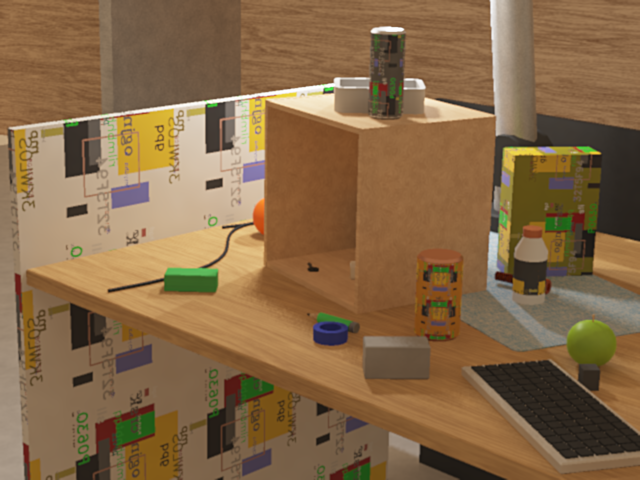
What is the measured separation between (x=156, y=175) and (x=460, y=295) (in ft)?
2.31

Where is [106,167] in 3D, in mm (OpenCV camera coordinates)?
(-369, -125, 2175)

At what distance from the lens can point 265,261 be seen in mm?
2133

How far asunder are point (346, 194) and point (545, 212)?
13.62 inches

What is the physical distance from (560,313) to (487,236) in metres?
0.17

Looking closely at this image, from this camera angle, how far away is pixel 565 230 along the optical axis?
6.850 feet

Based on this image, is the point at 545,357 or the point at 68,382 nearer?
the point at 545,357

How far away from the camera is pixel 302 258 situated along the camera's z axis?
2152 mm

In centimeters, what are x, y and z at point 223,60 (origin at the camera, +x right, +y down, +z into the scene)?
(-35.1, -65.3, 457.2)

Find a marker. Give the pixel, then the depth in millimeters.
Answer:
[327, 317], 1847 millimeters

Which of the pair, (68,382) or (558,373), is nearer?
(558,373)

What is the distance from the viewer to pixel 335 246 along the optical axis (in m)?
2.20

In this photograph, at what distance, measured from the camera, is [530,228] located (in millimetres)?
1951

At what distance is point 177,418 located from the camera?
95.14 inches

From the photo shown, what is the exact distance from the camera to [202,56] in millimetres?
4497

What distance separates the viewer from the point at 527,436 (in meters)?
1.47

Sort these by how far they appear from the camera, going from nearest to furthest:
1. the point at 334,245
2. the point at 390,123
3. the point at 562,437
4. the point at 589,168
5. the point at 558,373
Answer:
the point at 562,437 < the point at 558,373 < the point at 390,123 < the point at 589,168 < the point at 334,245

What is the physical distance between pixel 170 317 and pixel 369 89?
45.7 centimetres

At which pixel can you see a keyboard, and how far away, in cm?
(557,415), 150.9 cm
